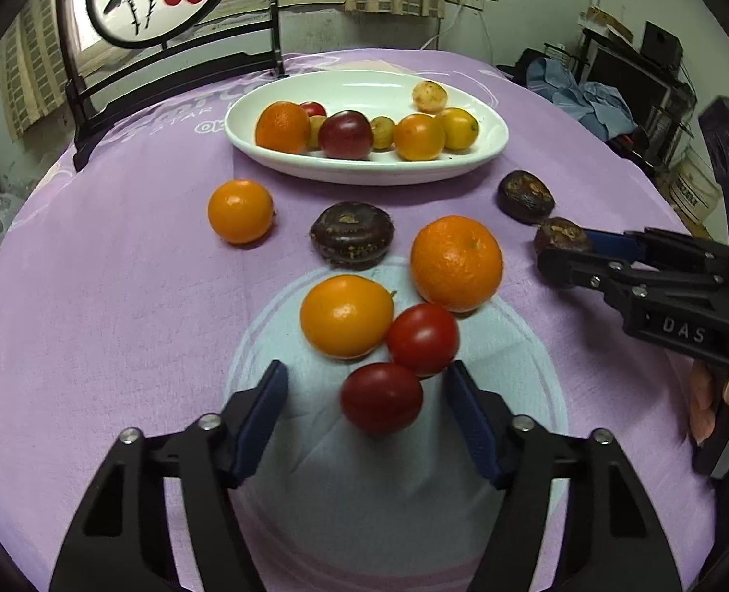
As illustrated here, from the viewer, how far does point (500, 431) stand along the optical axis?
72 mm

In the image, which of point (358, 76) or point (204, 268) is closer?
point (204, 268)

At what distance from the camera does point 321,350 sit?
11.2 centimetres

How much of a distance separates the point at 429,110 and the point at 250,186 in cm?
22.5

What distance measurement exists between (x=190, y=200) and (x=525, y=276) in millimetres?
233

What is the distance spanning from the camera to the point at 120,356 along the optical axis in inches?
4.59

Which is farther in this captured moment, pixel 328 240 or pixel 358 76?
pixel 358 76

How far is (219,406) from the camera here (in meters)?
0.111

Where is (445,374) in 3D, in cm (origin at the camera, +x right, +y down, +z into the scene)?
(3.5, 3.5, 12.4)

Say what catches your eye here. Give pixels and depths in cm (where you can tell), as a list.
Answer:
- red tomato [381,397]: 9.6 cm
- white oval plate [490,146]
- yellow-orange fruit [345,315]: 10.7 cm
- big orange [456,263]: 11.9 cm

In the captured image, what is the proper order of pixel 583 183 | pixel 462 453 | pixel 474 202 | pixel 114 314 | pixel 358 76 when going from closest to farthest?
pixel 462 453, pixel 114 314, pixel 474 202, pixel 583 183, pixel 358 76

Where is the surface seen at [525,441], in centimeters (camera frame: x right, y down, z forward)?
(4.4, 4.0, 6.4)

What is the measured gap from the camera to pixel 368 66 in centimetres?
34.6

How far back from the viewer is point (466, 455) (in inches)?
4.08

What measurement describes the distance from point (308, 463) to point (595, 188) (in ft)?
1.082

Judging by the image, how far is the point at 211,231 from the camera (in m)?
0.166

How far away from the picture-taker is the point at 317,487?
9.6 cm

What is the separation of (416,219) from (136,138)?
1.219 ft
